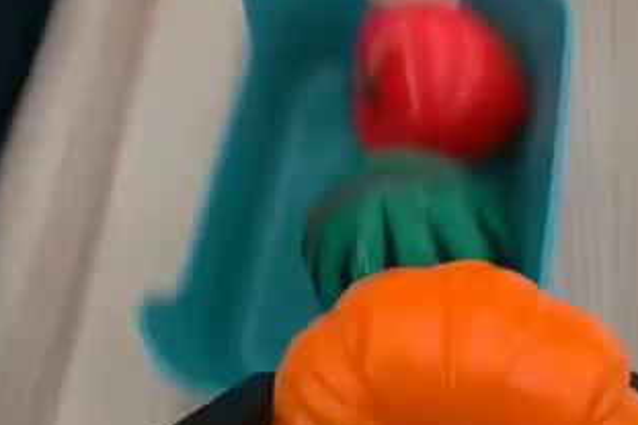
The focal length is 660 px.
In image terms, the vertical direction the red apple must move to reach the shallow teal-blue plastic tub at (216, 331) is down.
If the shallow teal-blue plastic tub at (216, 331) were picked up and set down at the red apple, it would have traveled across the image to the right.
